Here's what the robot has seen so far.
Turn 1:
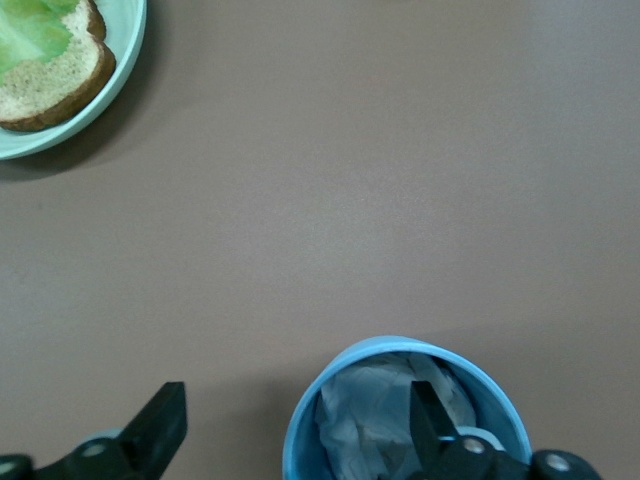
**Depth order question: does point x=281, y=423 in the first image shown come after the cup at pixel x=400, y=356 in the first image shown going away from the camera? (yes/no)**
Yes

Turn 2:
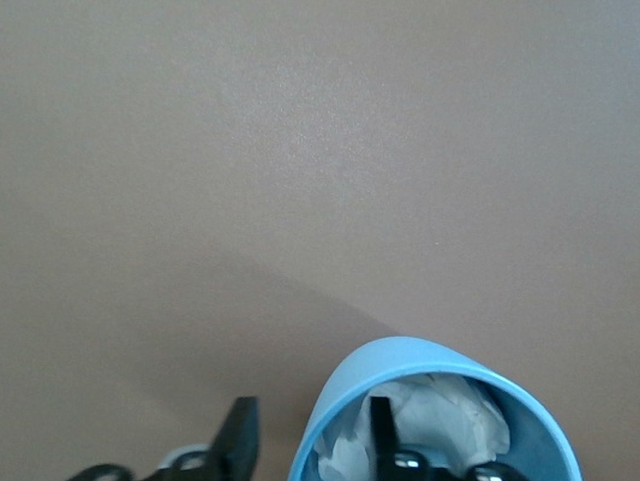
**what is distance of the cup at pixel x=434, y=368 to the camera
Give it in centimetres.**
About 14.6 centimeters from the camera.

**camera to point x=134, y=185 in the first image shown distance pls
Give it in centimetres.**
About 25.0 centimeters.

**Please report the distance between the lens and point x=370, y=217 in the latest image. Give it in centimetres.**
22.5 centimeters or so.

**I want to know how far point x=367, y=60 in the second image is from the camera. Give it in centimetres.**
About 22.7 centimeters from the camera.

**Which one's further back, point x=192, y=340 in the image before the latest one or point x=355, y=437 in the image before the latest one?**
Point x=192, y=340 in the image before the latest one is the more distant one.

